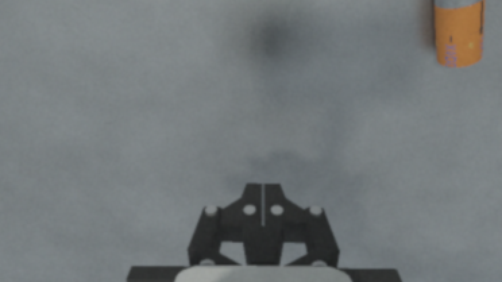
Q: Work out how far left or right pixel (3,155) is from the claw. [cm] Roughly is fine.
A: 19 left
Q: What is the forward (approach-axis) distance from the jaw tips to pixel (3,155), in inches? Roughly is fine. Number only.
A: 3
